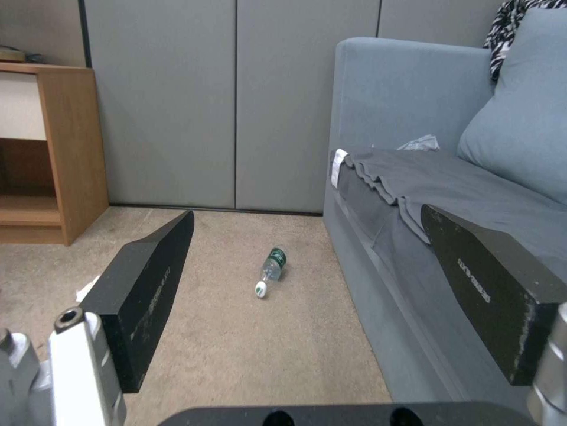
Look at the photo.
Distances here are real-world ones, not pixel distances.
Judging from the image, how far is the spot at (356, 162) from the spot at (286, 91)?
approximately 43.6cm
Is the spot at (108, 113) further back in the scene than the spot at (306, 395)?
yes
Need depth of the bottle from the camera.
approximately 88.0cm
